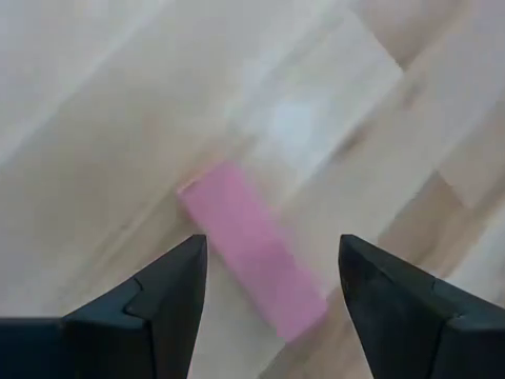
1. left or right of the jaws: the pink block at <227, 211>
Left.
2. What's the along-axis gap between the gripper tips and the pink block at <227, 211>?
3.1 cm.
